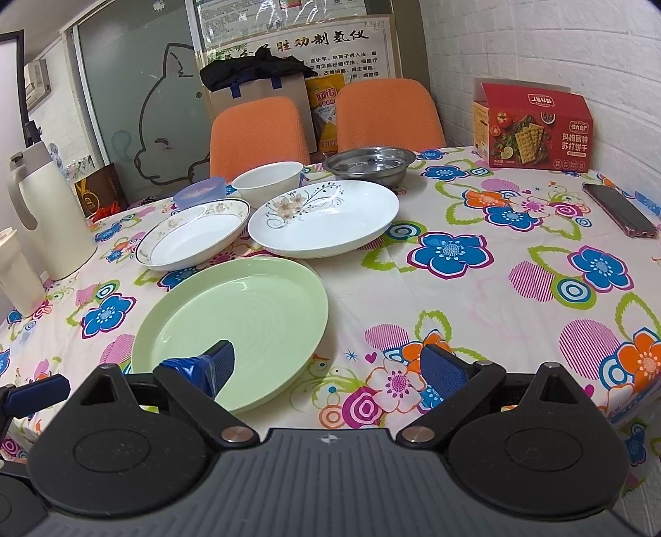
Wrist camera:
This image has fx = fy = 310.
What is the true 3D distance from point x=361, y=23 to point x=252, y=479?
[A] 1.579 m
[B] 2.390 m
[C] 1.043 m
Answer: A
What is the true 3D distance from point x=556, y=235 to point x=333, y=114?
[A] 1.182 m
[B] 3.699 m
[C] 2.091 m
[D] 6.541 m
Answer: A
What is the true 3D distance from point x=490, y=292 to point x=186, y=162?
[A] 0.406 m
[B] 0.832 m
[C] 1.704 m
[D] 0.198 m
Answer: C
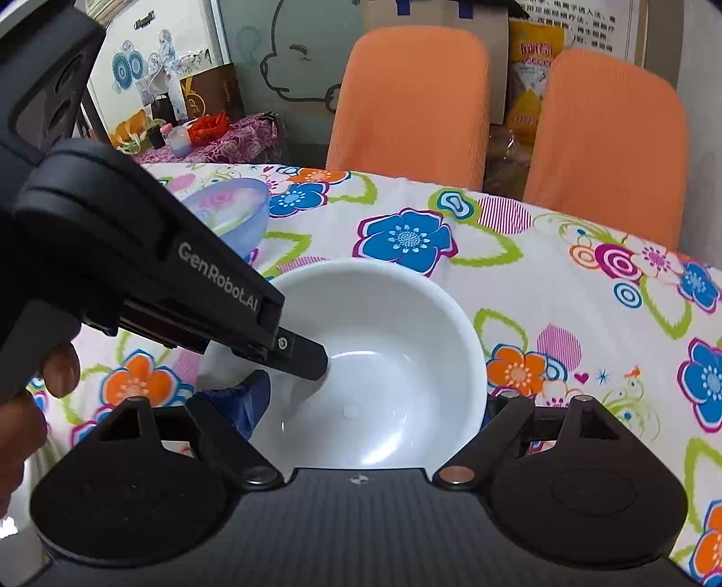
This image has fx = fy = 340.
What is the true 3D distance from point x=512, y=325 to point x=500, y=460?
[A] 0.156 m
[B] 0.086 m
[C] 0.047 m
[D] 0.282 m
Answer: A
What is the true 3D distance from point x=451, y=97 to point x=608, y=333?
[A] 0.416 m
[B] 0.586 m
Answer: B
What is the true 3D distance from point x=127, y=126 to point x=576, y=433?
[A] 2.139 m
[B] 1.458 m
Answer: A
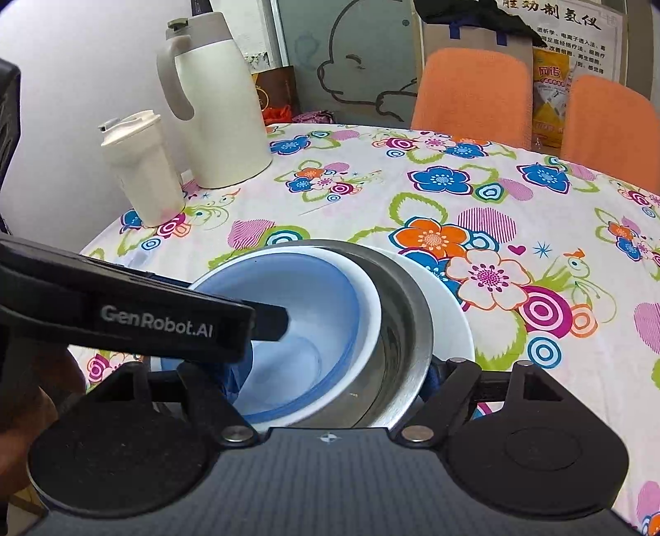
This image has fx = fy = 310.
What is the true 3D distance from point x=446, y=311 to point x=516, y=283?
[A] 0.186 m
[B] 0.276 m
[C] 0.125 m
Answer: C
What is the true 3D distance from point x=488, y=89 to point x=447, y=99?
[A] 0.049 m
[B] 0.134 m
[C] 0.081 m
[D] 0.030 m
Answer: B
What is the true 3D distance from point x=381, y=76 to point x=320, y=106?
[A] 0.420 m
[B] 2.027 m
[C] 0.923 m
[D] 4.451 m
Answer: A
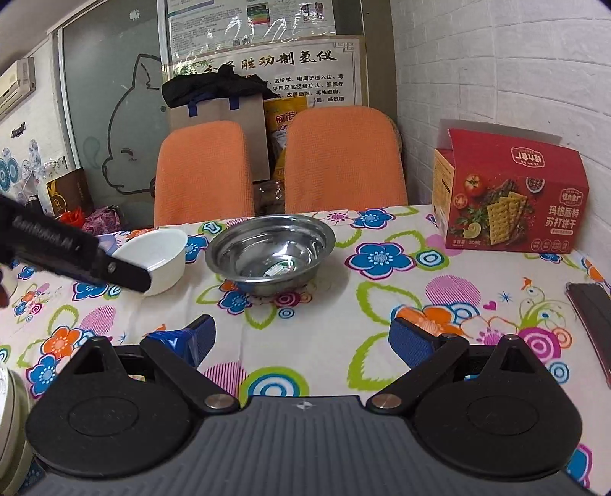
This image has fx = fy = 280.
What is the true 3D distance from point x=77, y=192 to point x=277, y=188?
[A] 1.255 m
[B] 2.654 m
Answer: A
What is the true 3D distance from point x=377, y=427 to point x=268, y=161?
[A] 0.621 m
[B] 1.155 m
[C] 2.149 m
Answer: B
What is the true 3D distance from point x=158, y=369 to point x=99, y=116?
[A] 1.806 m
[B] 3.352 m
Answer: A
